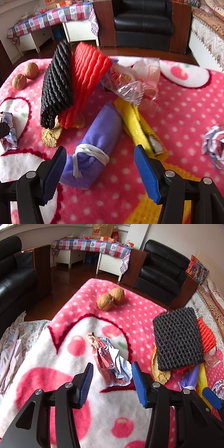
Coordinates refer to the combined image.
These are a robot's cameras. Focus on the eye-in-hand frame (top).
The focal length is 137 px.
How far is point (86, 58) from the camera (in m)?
0.132
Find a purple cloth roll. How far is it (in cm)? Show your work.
Pixel: (97, 140)
Edge pixels: (81, 140), (109, 160)
Apparent span = √((109 - 81)² + (160 - 140)²) = 34 px
Real span ≈ 3.6 cm
Depth = focal length · real span / apparent span = 137 · 3.6 / 34 = 14.5 cm
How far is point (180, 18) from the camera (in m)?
0.839
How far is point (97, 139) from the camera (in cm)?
13.6
